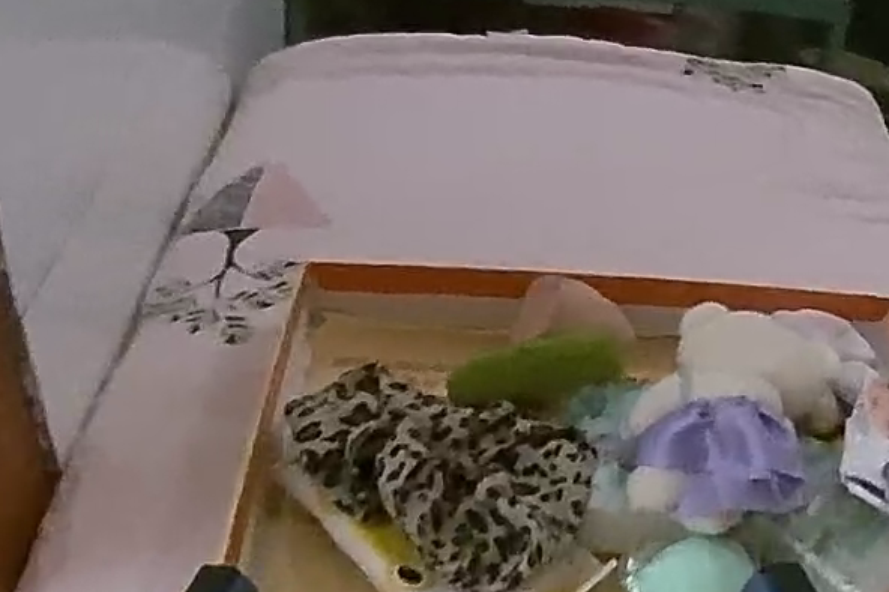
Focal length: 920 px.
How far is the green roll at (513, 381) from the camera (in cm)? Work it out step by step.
True size ≈ 7.0 cm
Endpoints: (448, 391), (625, 366)
Size in pixels = sqrt((625 - 448)^2 + (391 - 366)^2) = 179 px
Depth = focal length * true size / size in pixels = 920 * 7.0 / 179 = 36.0 cm
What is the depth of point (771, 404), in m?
0.320
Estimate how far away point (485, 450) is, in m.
0.325
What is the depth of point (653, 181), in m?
0.616
